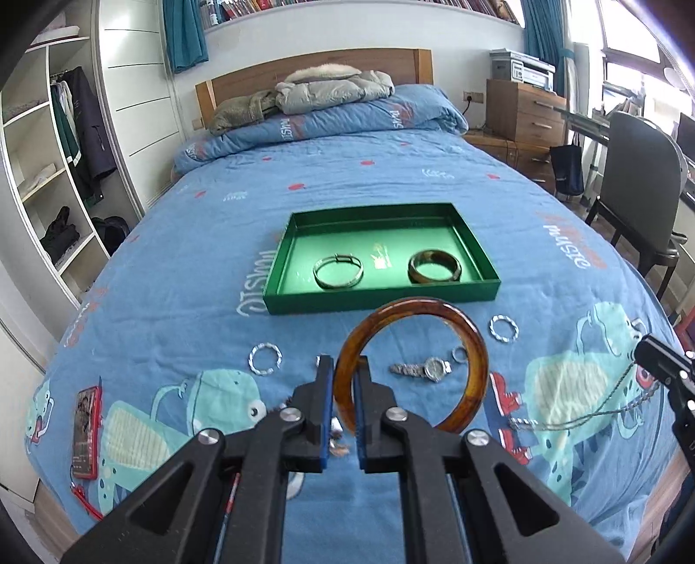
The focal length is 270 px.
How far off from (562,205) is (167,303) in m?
0.950

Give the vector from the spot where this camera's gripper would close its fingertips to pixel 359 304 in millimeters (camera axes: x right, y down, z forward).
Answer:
(19, -21, 190)

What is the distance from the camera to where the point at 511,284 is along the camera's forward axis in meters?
0.330

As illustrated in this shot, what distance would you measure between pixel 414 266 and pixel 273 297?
19.0 cm

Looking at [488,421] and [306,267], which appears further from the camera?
[306,267]

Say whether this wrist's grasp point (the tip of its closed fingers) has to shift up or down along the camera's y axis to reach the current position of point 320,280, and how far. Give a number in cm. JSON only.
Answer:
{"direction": "up", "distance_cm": 5.2}

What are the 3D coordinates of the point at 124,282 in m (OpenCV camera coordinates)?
(-0.513, -0.024, 0.467)

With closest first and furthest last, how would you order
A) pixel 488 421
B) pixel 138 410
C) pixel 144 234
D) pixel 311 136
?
pixel 488 421 → pixel 138 410 → pixel 144 234 → pixel 311 136

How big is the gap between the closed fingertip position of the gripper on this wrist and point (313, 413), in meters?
0.051

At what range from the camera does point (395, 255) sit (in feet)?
1.300

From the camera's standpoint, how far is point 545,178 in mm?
1397

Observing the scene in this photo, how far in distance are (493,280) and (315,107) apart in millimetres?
1204

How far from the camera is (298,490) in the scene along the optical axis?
0.195 meters

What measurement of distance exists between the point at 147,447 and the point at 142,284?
0.353 metres

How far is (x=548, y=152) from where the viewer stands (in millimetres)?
1251

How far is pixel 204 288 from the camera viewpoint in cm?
39.5

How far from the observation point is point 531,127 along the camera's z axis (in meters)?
1.173

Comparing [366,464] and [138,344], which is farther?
[138,344]

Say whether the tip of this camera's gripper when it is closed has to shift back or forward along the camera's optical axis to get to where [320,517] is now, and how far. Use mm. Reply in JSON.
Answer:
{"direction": "forward", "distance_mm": 43}

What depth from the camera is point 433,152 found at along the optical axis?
82.3cm

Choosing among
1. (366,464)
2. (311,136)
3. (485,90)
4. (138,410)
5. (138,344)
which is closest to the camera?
(366,464)

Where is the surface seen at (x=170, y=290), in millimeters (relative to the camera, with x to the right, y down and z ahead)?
(-312, -4, 409)

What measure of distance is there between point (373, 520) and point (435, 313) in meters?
0.195

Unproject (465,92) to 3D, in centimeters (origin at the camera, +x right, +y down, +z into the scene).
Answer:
(87.4, -143.4, 136.2)

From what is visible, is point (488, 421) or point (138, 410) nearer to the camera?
point (488, 421)

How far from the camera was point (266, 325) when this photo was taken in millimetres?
328

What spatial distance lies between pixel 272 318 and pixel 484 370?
10.84 inches
